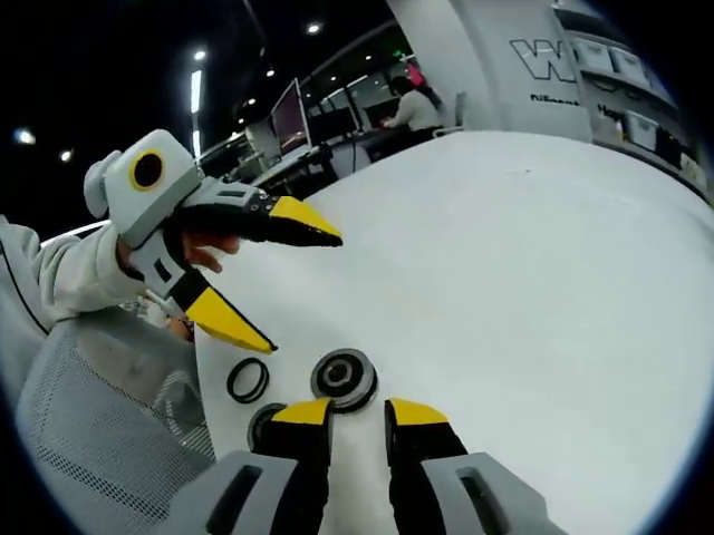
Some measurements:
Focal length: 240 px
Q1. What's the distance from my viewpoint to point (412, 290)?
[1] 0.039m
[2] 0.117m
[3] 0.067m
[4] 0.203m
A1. [4] 0.203m

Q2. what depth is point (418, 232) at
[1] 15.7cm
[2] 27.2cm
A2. [2] 27.2cm

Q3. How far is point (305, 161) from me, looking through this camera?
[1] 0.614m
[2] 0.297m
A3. [1] 0.614m

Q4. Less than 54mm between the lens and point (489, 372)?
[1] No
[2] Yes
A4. [1] No

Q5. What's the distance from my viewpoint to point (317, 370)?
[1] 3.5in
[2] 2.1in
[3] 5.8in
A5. [3] 5.8in

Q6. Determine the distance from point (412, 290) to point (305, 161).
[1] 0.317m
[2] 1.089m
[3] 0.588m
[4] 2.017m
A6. [3] 0.588m

